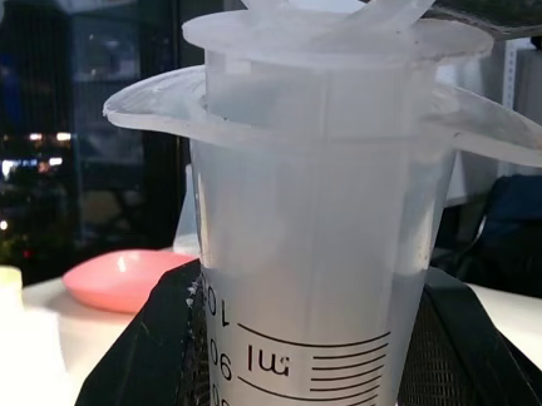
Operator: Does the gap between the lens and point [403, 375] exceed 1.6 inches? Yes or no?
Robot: yes
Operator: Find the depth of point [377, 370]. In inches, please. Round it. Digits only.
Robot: 3
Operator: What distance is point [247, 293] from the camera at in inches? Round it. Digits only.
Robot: 3
